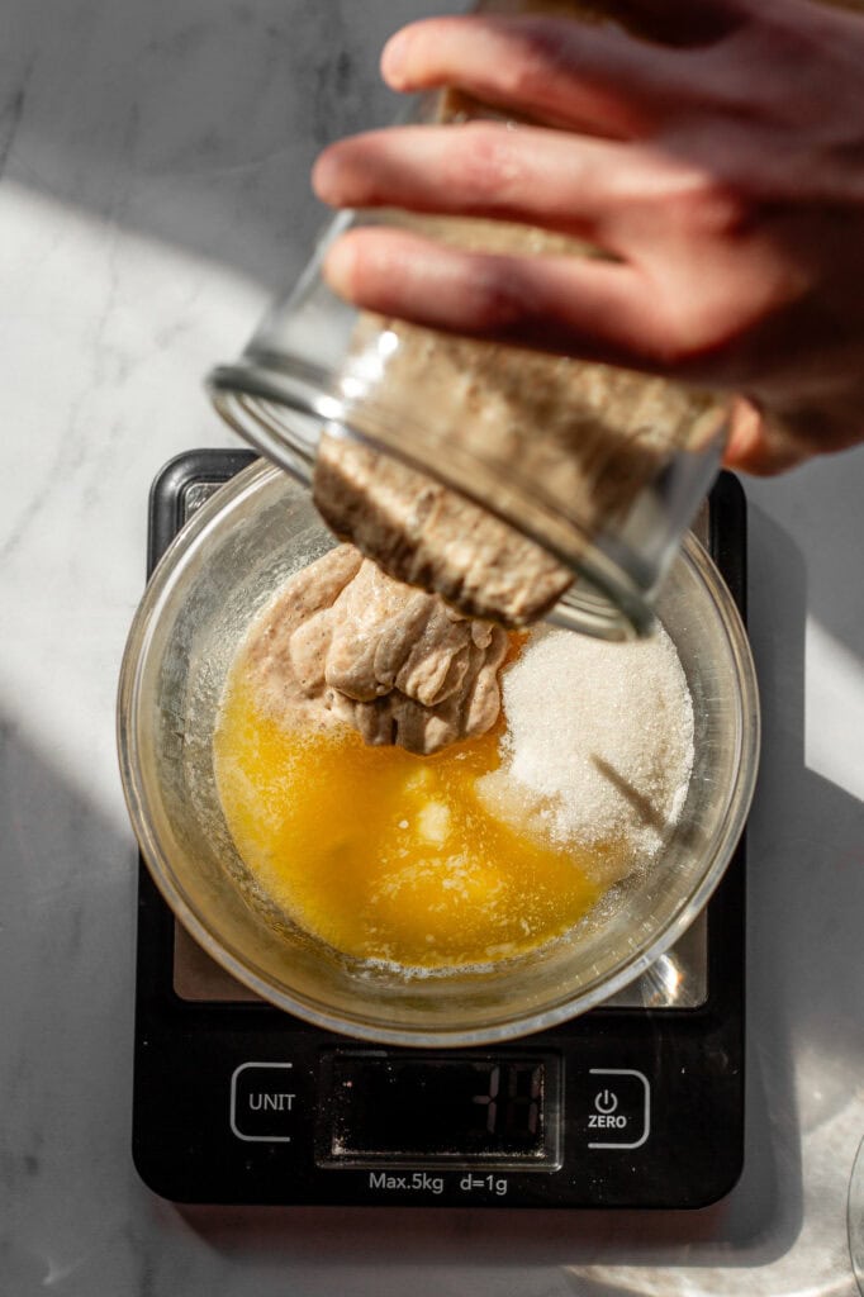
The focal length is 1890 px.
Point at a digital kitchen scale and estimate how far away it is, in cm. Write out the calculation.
Position in the image: (438, 1103)
Edges: (138, 1031), (740, 1073)
Size in the image = √((740 − 138)² + (1073 − 1031)²) = 603 px
Actual size ≈ 16.9 cm
Distance from the camera = focal length × actual size ÷ size in the image = 1890 × 16.9 ÷ 603 = 53.0 cm
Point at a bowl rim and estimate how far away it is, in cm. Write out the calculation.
Position in the image: (375, 1026)
Edges: (115, 725), (717, 880)
Size in the image = √((717 − 115)² + (880 − 725)²) = 622 px
Actual size ≈ 16.2 cm
Distance from the camera = focal length × actual size ÷ size in the image = 1890 × 16.2 ÷ 622 = 49.2 cm
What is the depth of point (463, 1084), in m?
0.530
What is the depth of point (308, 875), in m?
0.507
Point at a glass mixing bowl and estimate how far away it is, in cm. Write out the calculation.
Position in the image: (259, 930)
Edges: (118, 702), (705, 899)
Size in the image = √((705 − 118)² + (899 − 702)²) = 619 px
Actual size ≈ 16.4 cm
Distance from the camera = focal length × actual size ÷ size in the image = 1890 × 16.4 ÷ 619 = 50.1 cm
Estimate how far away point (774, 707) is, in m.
0.562
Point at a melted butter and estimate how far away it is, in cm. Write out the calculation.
Position in the image: (390, 844)
Edges: (217, 763), (570, 926)
Size in the image = √((570 − 217)² + (926 − 763)²) = 389 px
Actual size ≈ 10.4 cm
Distance from the camera = focal length × actual size ÷ size in the image = 1890 × 10.4 ÷ 389 = 50.5 cm
